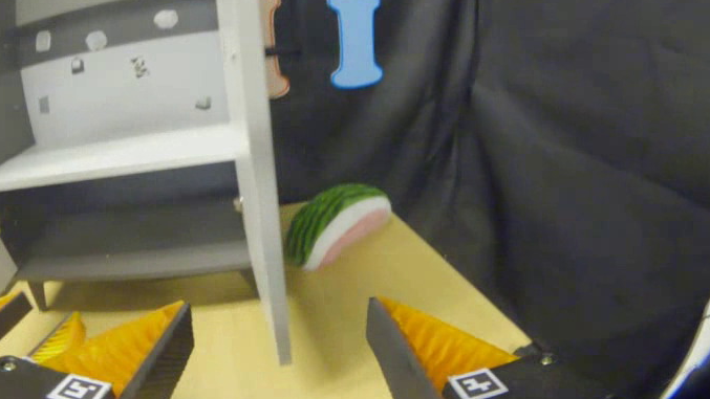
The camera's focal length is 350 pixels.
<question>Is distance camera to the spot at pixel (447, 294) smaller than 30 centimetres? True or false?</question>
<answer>False.</answer>
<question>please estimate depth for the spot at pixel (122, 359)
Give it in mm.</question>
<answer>81 millimetres.</answer>
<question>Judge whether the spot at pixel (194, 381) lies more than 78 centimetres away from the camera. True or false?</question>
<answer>False.</answer>
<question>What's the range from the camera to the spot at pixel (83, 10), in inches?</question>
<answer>15.9 inches.</answer>
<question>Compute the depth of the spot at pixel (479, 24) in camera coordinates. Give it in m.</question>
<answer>0.808 metres.</answer>
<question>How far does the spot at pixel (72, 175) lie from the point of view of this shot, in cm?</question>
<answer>34.7 centimetres.</answer>
